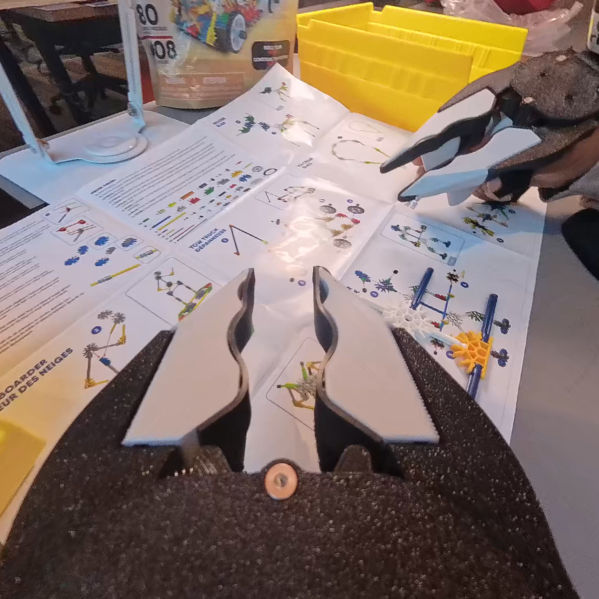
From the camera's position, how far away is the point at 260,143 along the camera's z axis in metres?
0.38

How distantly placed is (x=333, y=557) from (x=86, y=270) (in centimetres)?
27.4

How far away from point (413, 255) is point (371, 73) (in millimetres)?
318

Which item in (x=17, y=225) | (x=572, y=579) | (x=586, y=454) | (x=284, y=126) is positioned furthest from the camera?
(x=284, y=126)

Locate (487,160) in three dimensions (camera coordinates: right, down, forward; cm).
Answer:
(14.4, -10.7, 22.5)

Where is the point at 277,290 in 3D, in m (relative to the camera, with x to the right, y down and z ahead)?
(-0.020, -0.007, 0.236)

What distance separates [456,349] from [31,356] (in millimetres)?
298

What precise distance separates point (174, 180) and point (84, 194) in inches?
3.68

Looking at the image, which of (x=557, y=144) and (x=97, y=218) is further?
(x=97, y=218)

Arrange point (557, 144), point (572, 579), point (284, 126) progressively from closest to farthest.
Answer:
point (572, 579) → point (557, 144) → point (284, 126)

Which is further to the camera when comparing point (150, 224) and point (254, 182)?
point (254, 182)

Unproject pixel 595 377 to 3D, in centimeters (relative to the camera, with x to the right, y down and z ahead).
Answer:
(20.7, 5.5, 20.6)

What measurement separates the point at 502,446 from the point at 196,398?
2.80 inches

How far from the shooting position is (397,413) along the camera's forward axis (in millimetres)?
69

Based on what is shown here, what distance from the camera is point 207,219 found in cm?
28.8

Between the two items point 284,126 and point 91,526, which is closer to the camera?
point 91,526

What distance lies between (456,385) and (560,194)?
0.32 meters

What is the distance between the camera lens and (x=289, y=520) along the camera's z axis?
0.154 feet

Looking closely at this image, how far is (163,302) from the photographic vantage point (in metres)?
0.22

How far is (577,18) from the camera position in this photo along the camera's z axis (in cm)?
69.7

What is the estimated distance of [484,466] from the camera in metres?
0.06

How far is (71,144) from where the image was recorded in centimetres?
35.5

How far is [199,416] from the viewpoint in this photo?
0.217 feet
